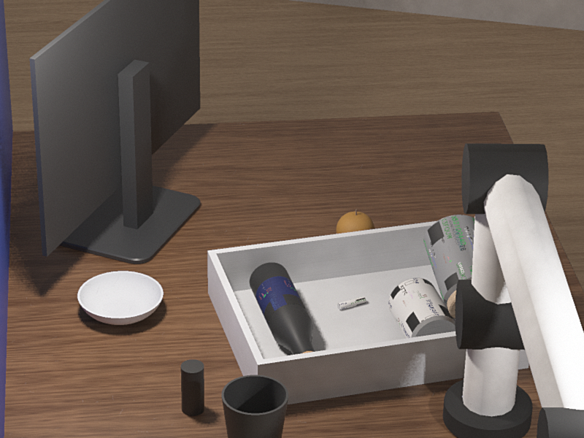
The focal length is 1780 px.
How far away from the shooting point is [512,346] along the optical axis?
233.0cm

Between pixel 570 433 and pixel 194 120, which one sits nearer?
pixel 570 433

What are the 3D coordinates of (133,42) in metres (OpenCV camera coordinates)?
(-0.243, -0.270, 2.735)

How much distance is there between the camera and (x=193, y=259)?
9.127ft

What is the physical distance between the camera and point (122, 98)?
2.725 meters

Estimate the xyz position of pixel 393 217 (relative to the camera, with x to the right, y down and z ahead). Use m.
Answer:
(0.165, -0.003, 2.903)

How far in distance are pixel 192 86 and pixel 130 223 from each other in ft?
0.939

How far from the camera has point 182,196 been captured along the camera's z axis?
292.8cm

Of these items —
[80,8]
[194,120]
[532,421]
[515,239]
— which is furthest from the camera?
[80,8]

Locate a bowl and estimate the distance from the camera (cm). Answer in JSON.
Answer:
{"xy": [120, 297], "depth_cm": 267.9}

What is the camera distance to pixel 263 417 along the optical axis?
2266 mm

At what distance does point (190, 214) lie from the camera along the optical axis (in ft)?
9.467

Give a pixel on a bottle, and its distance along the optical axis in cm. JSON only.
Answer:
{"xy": [282, 307], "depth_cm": 256.1}

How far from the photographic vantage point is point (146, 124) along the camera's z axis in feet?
9.124

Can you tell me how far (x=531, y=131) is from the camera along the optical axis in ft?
15.039

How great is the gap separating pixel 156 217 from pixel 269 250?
26.8 centimetres

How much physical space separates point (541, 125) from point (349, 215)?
6.276 feet

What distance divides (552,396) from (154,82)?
1063 mm

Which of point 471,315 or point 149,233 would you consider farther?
point 149,233
